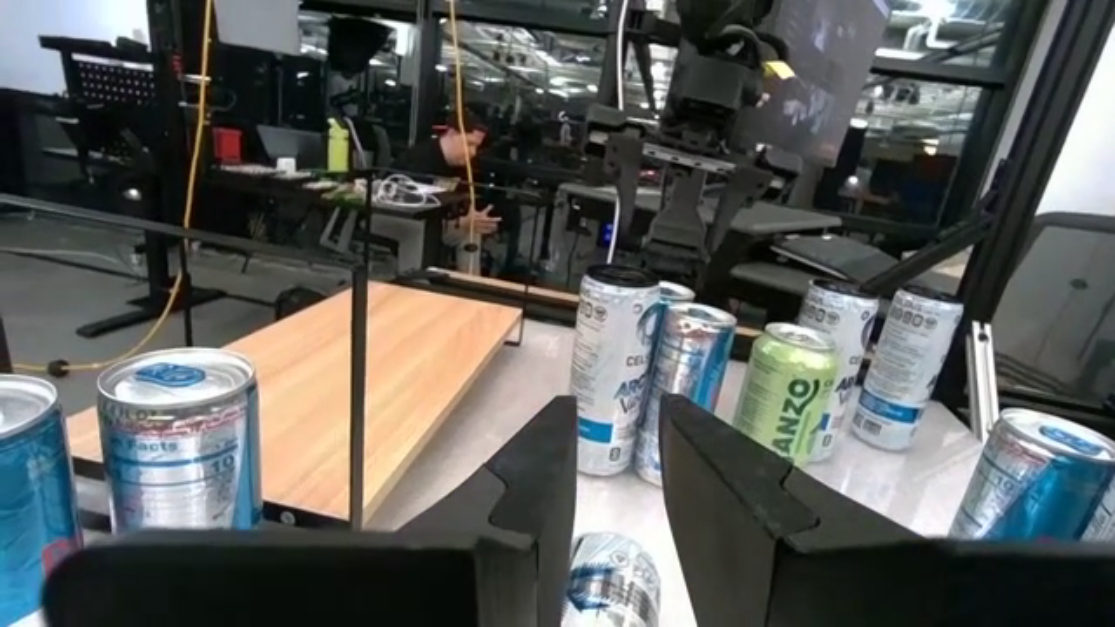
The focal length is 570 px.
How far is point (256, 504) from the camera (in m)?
0.24
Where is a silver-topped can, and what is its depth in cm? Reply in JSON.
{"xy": [699, 328], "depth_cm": 39.4}
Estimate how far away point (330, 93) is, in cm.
340.7
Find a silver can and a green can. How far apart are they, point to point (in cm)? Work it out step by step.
Silver can: pixel (621, 307), depth ~ 38.2 cm
Green can: pixel (795, 359), depth ~ 42.5 cm
Offset across the image ~ 14.2 cm
Depth offset = 42.5 - 38.2 = 4.3 cm
Distance = sqrt(offset across the image**2 + depth offset**2) = sqrt(14.2**2 + 4.3**2) = 14.8 cm
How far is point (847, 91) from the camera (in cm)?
123.4
